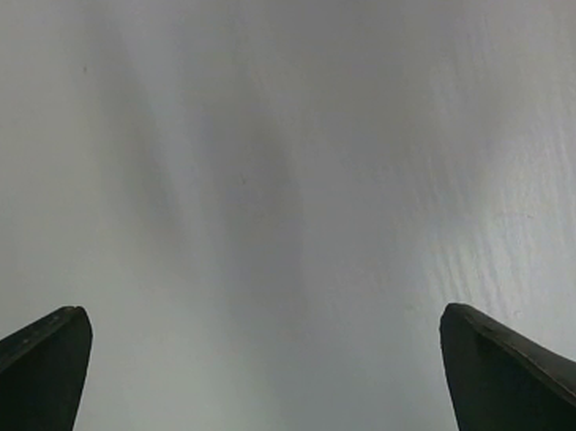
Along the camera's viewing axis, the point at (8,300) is 11 in out.
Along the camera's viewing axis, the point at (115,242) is 10 in out.
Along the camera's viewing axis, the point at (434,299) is 9 in out.
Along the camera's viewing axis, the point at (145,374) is 11 in out.
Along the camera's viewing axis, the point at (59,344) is 5 in out.
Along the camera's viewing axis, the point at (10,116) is 10 in out.
